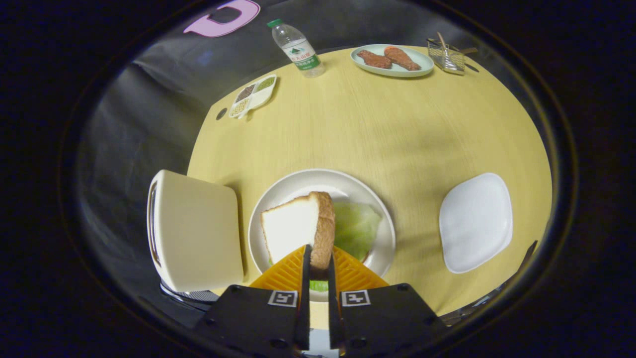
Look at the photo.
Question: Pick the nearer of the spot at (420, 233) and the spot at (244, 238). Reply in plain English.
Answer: The spot at (420, 233) is closest.

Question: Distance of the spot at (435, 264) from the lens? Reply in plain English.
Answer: 14.5 cm, roughly.

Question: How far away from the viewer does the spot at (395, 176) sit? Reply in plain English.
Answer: 19.7 cm.

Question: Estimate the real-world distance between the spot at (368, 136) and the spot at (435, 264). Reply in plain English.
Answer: roughly 22.6 cm

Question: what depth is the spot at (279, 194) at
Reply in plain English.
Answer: The camera is 23.1 cm from the spot at (279, 194).

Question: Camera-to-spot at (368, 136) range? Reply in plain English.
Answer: Roughly 22.8 cm from the viewpoint.

